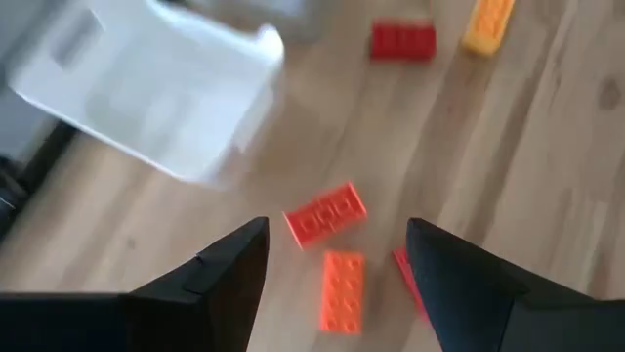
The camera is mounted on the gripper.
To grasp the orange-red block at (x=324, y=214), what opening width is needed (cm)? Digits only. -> 3.3
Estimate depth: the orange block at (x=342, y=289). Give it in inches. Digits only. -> 10.1
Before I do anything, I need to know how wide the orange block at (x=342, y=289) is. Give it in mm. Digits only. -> 33
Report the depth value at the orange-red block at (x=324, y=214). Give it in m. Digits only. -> 0.273
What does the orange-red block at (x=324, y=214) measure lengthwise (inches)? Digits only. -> 2.6
